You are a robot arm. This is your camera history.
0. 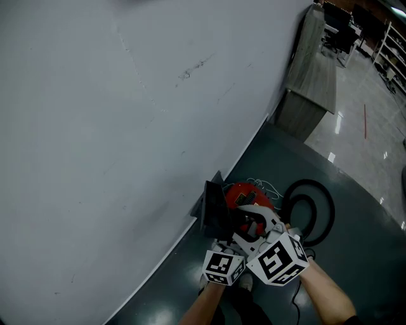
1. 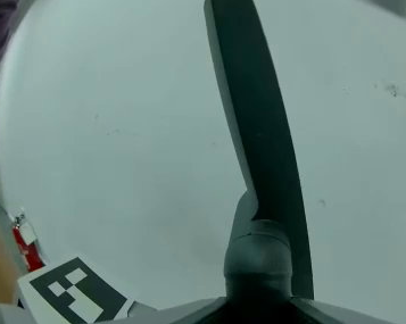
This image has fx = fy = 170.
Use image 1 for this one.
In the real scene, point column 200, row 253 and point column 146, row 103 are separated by 31 centimeters, point to point.
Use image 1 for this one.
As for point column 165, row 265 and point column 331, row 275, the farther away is point column 165, row 265.
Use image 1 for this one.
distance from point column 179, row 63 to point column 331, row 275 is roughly 46 centimeters
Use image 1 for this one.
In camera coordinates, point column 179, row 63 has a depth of 31 centimeters.
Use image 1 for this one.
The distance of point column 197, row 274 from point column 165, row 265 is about 9 centimeters.
